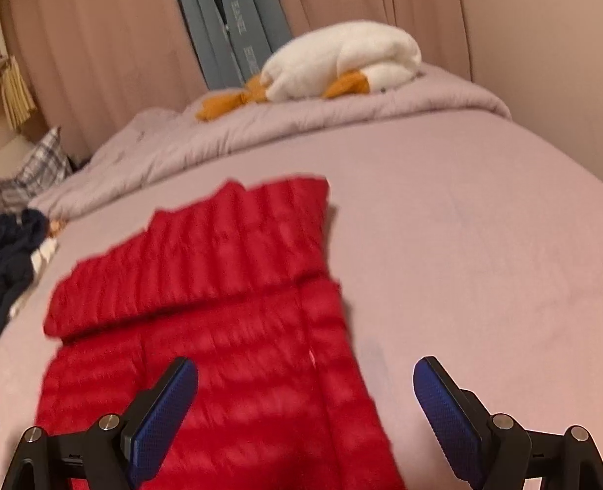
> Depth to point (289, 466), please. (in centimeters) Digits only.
16.2
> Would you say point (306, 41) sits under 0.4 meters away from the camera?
Nope
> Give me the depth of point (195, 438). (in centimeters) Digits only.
18.3
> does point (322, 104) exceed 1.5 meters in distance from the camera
Nope
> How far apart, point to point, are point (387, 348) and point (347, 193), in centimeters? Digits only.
27.3
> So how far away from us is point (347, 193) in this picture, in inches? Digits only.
17.8
